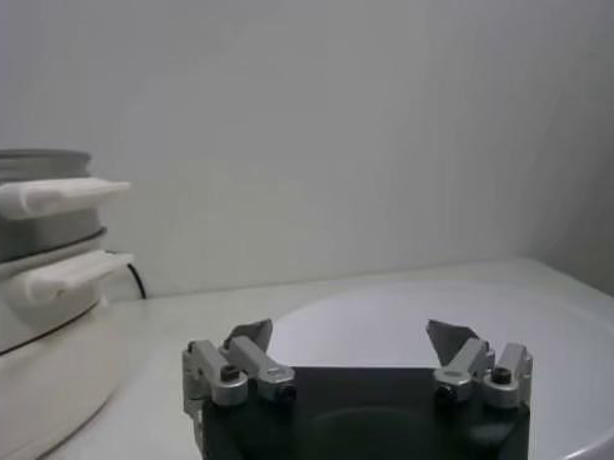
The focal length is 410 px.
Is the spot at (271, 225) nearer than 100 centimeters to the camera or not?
Yes
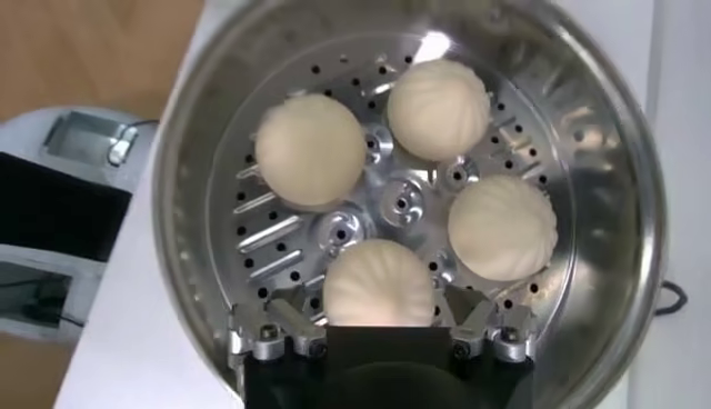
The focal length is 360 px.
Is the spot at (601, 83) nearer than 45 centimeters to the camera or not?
Yes
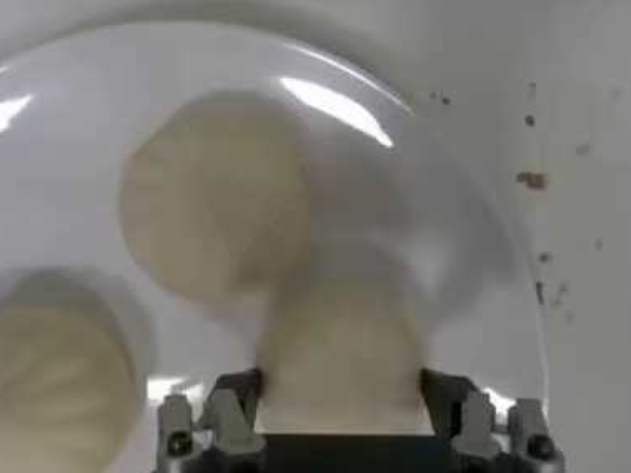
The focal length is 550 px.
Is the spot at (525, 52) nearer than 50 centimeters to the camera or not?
Yes
